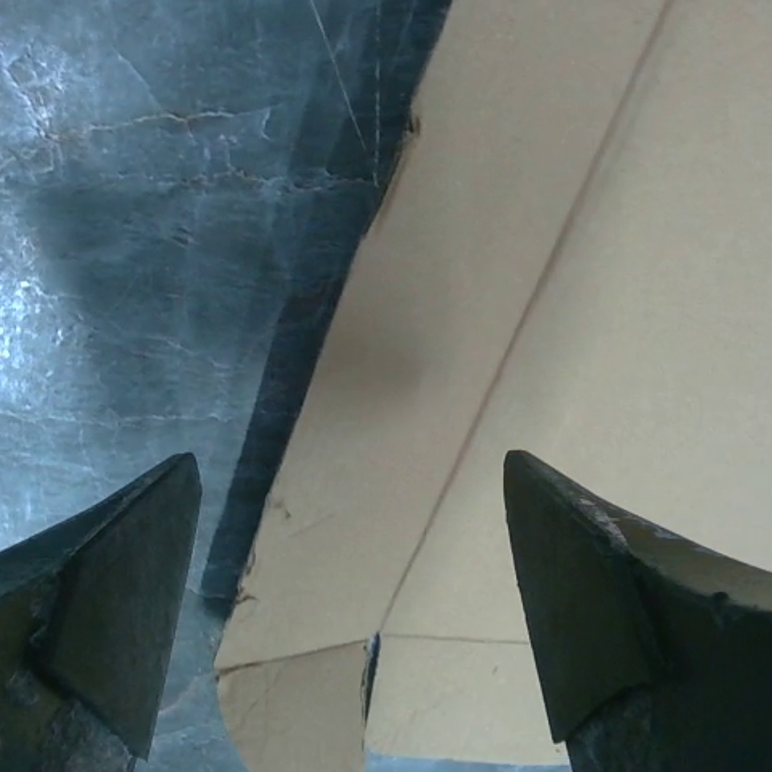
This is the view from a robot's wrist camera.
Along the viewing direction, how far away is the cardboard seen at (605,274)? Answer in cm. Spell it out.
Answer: seventeen centimetres
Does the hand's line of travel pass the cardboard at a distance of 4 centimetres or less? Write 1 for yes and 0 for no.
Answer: 0
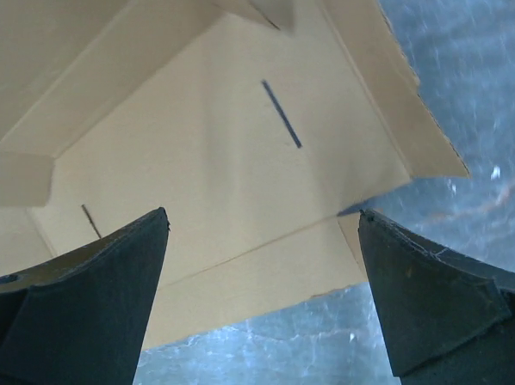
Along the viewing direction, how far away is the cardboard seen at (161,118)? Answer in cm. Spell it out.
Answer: thirty-three centimetres
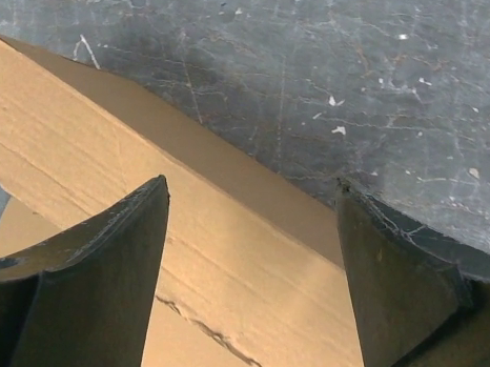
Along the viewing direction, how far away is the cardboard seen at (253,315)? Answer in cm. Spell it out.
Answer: eighteen centimetres
